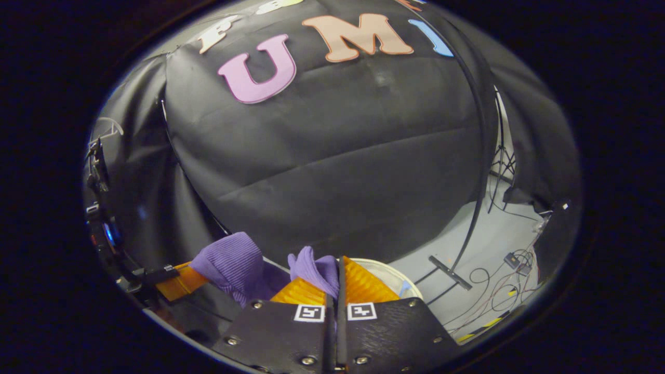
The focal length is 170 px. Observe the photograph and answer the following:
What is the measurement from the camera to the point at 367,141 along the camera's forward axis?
50.7 centimetres

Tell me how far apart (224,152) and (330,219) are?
0.497m

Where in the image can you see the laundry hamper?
[387,272]

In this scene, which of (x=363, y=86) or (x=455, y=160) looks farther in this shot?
(x=455, y=160)

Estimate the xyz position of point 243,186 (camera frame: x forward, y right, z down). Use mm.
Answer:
(563, -337, -18)

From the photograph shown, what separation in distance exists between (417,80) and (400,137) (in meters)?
0.264

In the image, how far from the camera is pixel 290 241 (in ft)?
2.171

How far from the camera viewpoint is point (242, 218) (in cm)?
61.0

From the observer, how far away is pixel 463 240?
0.692m

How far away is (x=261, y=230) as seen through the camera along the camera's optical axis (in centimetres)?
63.5

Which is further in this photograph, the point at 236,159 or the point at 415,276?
the point at 415,276

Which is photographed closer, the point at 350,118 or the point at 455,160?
the point at 350,118

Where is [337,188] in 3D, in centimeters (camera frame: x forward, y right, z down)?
(57.1, 1.5, -1.1)

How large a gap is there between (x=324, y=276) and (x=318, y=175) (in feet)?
1.533

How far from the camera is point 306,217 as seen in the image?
24.15 inches

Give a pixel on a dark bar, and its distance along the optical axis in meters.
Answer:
(449, 272), 0.584 meters

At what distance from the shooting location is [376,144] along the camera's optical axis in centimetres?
51.2

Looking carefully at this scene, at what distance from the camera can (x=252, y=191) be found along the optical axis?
22.32 inches

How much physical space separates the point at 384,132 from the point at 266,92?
42.1cm
